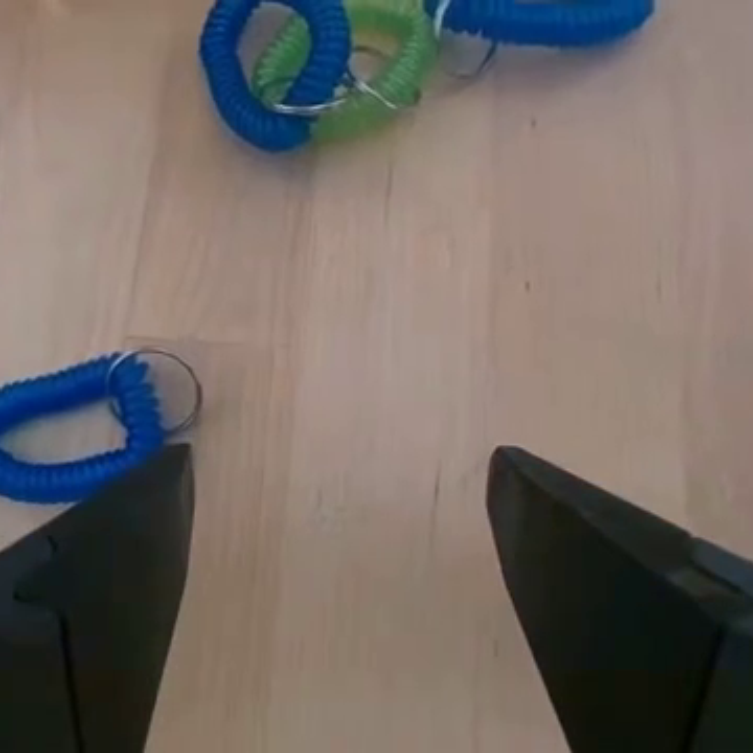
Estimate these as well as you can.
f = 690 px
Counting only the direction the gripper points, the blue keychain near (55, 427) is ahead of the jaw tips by 6.3 centimetres.
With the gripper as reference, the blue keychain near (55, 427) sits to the left.
